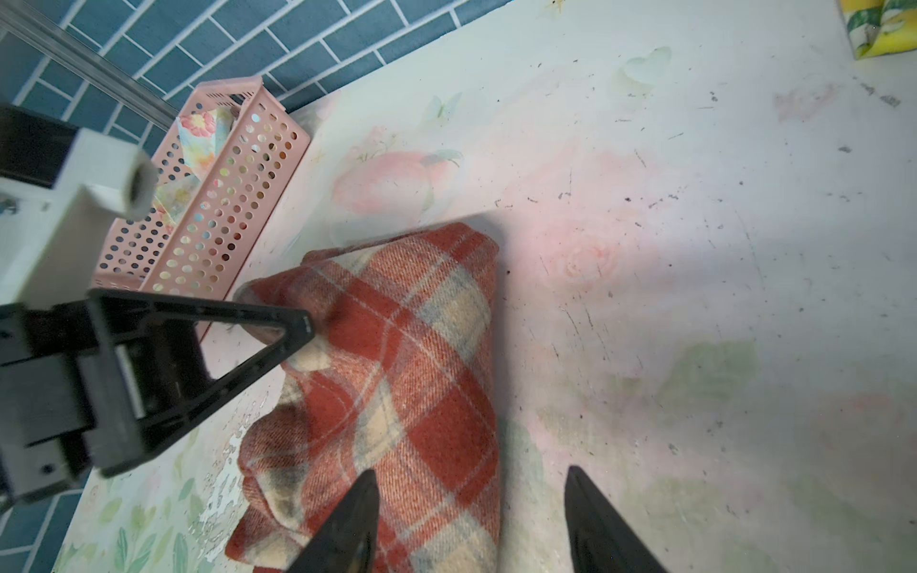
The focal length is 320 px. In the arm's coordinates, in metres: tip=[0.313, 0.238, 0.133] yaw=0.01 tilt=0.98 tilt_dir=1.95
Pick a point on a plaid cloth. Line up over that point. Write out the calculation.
Plaid cloth: pixel (383, 402)
Spot straight below the gripper: (558, 467)
Error right in the picture ≈ -0.087 m
Error up in the picture ≈ 0.034 m
Picture right, in the arm's axes = (cos(yaw), sin(yaw)) = (cos(0.01), sin(0.01)) = (1.000, 0.010)
Picture up, in the arm's axes = (-sin(yaw), cos(yaw)) = (-0.010, 1.000)
Move = error right * picture right + error up * picture up = -0.087 * (1.000, 0.010) + 0.034 * (-0.010, 1.000) = (-0.087, 0.033) m
Goal = tip + move = (0.313, 0.238) + (-0.087, 0.033) = (0.226, 0.271) m
Length of the move = sqrt((-0.087)^2 + 0.033^2) = 0.093 m
Lined up to begin with (within 0.02 m)? 0.093 >= 0.02, so no
